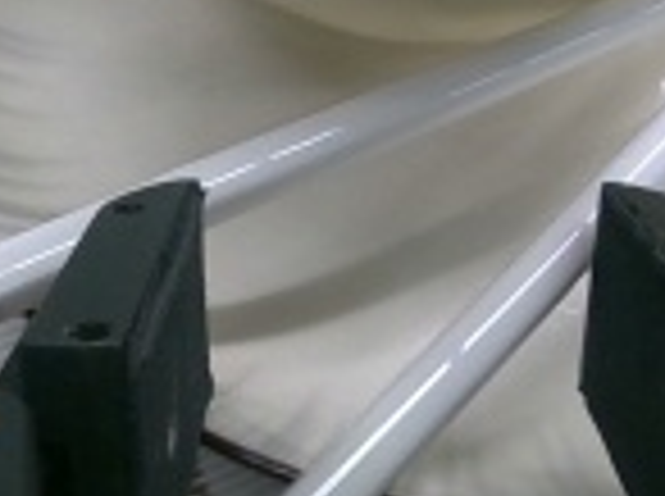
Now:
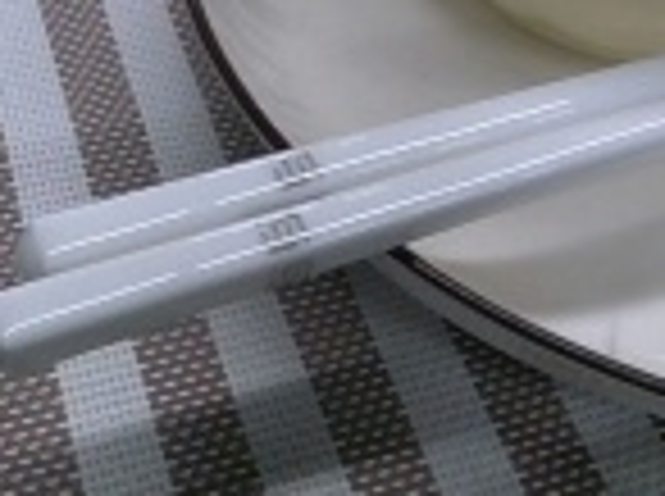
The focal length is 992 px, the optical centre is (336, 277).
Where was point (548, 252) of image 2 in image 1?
[346, 282]
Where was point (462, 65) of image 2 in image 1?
[255, 62]
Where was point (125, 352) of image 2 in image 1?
out of view
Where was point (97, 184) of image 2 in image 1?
out of view
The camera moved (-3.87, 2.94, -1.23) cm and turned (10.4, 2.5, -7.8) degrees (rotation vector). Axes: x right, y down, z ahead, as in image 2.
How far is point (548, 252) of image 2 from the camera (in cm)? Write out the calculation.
Match in image 1: (346, 282)
Lens distortion: small
With the camera's turn undone = (346, 282) rotated by (-10.4, -2.5, 7.8) degrees = (289, 462)
Parallax in x = 289 - 548 = -259 px
Pixels from centre = 289 - 336 = -47 px
Depth = (focal length * move right - pixels from centre * move ahead) / parallax = (992 * (-3.87) - (-47) * (-1.23)) / (-259) = (-3839.04 - 57.81) / (-259) = -3896.85 / (-259) = 15.0 cm
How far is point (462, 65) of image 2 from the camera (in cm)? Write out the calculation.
Match in image 1: (255, 62)
Lens distortion: small
With the camera's turn undone = (255, 62) rotated by (-10.4, -2.5, 7.8) degrees = (231, 233)
Parallax in x = 231 - 462 = -231 px
Pixels from centre = 231 - 336 = -105 px
Depth = (focal length * move right - pixels from centre * move ahead) / parallax = (992 * (-3.87) - (-105) * (-1.23)) / (-231) = (-3839.04 - 129.15) / (-231) = -3968.19 / (-231) = 17.2 cm
